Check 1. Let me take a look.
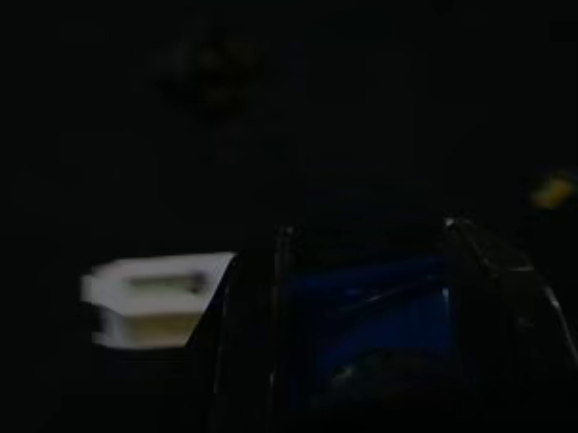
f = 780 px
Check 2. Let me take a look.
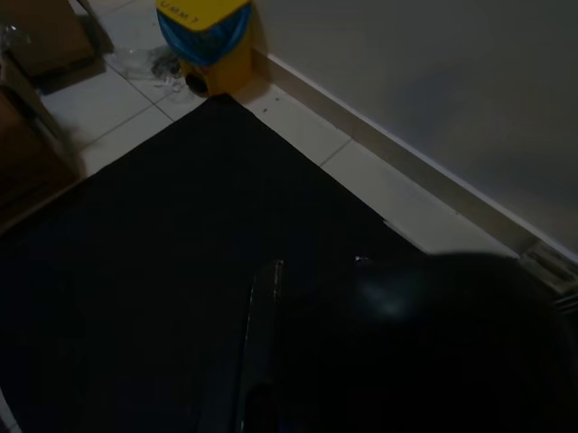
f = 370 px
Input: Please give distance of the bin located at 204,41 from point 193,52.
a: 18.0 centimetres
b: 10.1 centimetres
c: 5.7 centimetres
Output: c
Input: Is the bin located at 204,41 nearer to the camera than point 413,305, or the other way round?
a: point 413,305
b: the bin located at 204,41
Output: a
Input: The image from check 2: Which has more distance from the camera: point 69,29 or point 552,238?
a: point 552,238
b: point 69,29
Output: b
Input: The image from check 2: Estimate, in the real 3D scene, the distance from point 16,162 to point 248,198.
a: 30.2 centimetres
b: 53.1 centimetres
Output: b
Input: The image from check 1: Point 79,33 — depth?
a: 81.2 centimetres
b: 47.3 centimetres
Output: a
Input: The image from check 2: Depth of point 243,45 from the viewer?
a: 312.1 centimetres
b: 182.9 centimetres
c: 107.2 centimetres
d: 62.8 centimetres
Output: c
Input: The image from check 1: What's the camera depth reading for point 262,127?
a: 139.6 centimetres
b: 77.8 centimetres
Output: b
